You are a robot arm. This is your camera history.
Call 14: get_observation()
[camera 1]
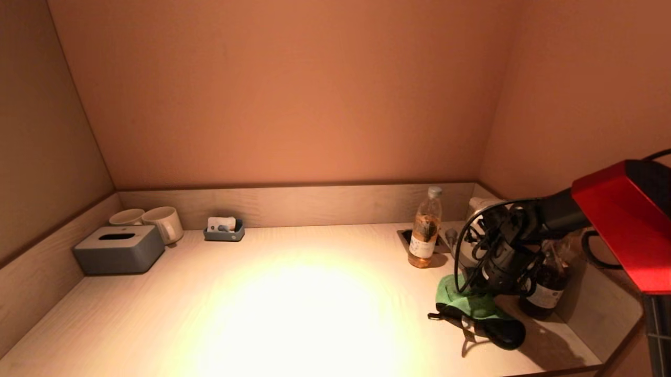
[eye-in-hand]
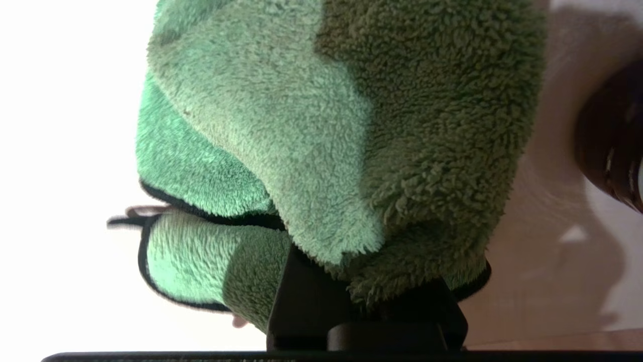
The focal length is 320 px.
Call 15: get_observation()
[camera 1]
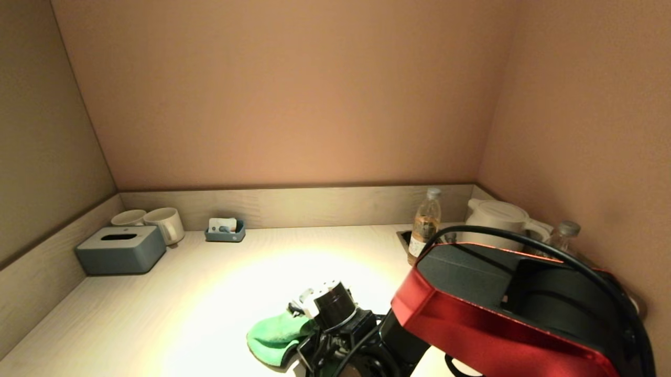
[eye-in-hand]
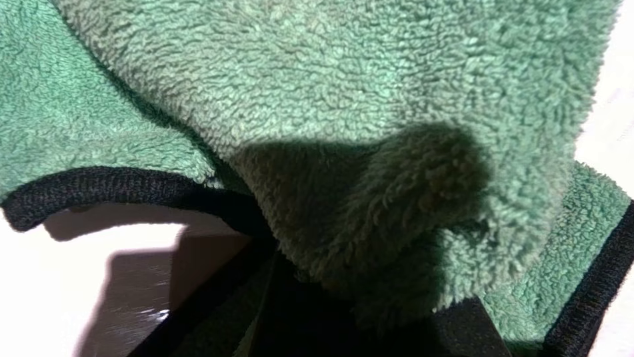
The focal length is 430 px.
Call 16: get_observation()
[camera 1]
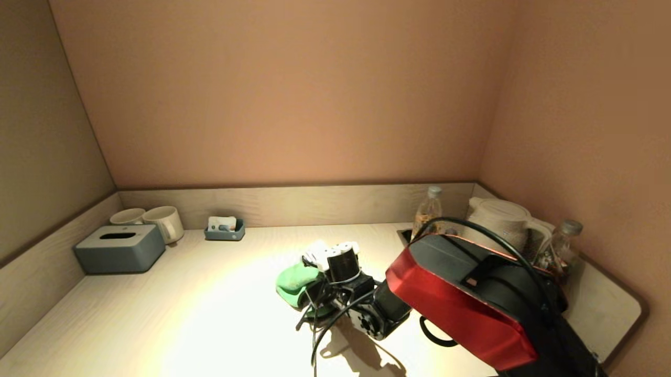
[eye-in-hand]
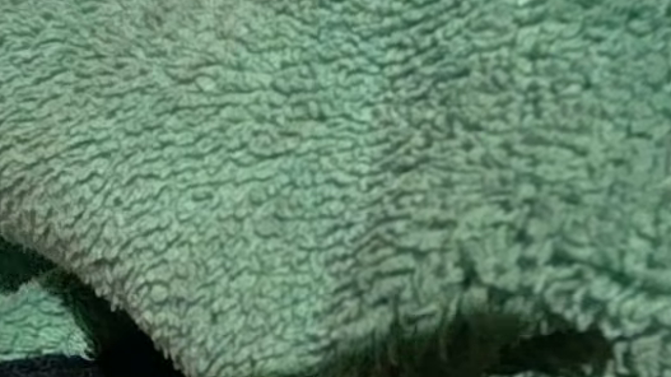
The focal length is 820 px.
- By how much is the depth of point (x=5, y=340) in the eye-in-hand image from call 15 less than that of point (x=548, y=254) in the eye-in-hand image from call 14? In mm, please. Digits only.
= 80
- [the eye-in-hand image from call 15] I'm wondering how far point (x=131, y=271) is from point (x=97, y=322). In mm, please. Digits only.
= 14
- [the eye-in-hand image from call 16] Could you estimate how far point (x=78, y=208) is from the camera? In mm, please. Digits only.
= 90
